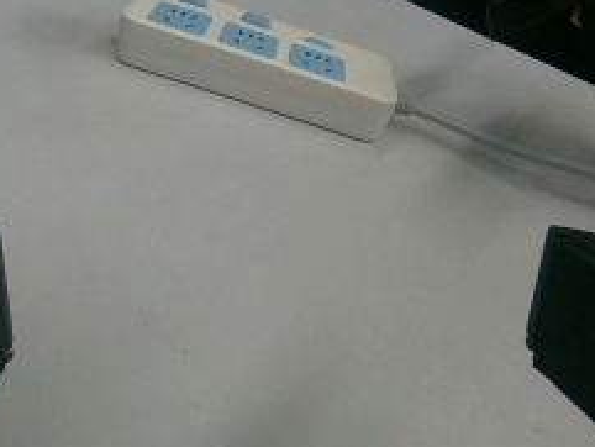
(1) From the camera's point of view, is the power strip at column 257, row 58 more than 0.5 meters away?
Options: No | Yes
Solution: No
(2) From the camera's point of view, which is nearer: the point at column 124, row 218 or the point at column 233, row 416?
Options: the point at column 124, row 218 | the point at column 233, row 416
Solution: the point at column 233, row 416
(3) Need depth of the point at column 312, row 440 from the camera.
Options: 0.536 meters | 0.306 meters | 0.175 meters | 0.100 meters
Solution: 0.175 meters
